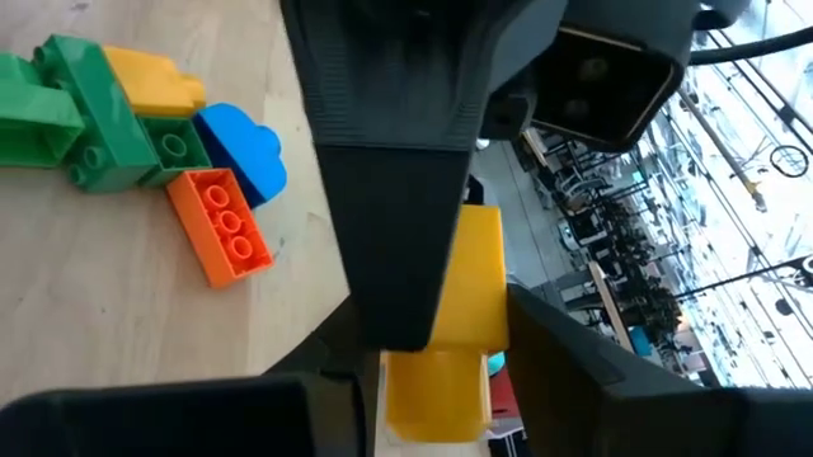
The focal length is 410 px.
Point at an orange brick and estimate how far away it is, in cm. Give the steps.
Pixel: (222, 226)
Edge pixels: (193, 170), (243, 275)
Apparent size = √((243 - 193)² + (275 - 170)²) = 116 px
Real size ≈ 6.3 cm
Depth = focal length × real size / apparent size = 410 × 6.3 / 116 = 22.3 cm
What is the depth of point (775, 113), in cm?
342.2
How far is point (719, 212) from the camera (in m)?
3.822
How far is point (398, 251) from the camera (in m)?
0.069
